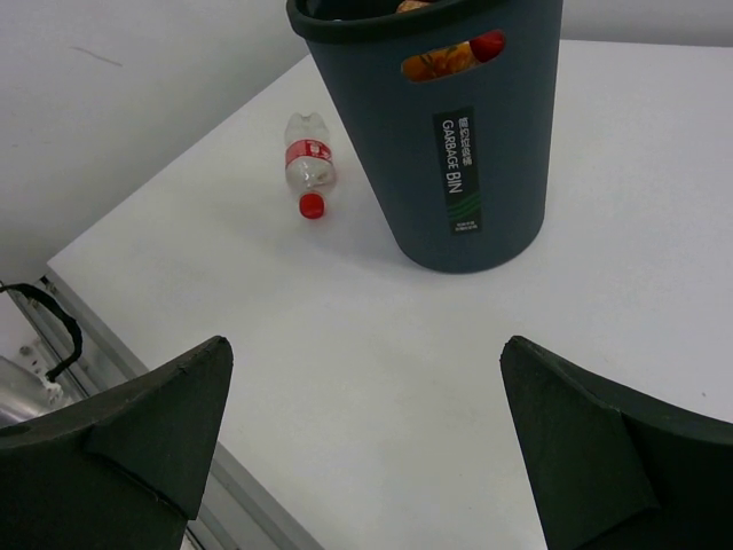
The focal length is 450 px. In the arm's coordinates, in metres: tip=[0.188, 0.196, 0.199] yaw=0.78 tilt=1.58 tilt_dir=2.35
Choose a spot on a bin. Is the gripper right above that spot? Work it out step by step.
Bin: pixel (481, 138)
Spot straight below the gripper: (460, 513)
Gap right in the picture ≈ 0.062 m
Gap up in the picture ≈ 0.191 m
Picture right, in the arm's axes = (cos(yaw), sin(yaw)) = (cos(0.78), sin(0.78)) = (0.711, 0.703)
Picture up, in the arm's axes = (-sin(yaw), cos(yaw)) = (-0.703, 0.711)
Move = gap right × picture right + gap up × picture up = 0.062 × (0.711, 0.703) + 0.191 × (-0.703, 0.711) = (-0.090, 0.179) m
Goal = tip + move = (0.188, 0.196) + (-0.090, 0.179) = (0.098, 0.375) m
Distance to move = √((-0.090)² + 0.179²) = 0.200 m
Lined up (within 0.02 m)? 0.200 ≥ 0.02, so no
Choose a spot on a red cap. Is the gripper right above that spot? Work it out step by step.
Red cap: pixel (312, 206)
Spot straight below the gripper: (460, 513)
Gap right in the picture ≈ -0.121 m
Gap up in the picture ≈ 0.320 m
Picture right, in the arm's axes = (cos(yaw), sin(yaw)) = (cos(0.78), sin(0.78)) = (0.711, 0.703)
Picture up, in the arm's axes = (-sin(yaw), cos(yaw)) = (-0.703, 0.711)
Move = gap right × picture right + gap up × picture up = -0.121 × (0.711, 0.703) + 0.320 × (-0.703, 0.711) = (-0.311, 0.142) m
Goal = tip + move = (0.188, 0.196) + (-0.311, 0.142) = (-0.123, 0.338) m
Distance to move = √((-0.311)² + 0.142²) = 0.342 m
Lined up (within 0.02 m)? 0.342 ≥ 0.02, so no
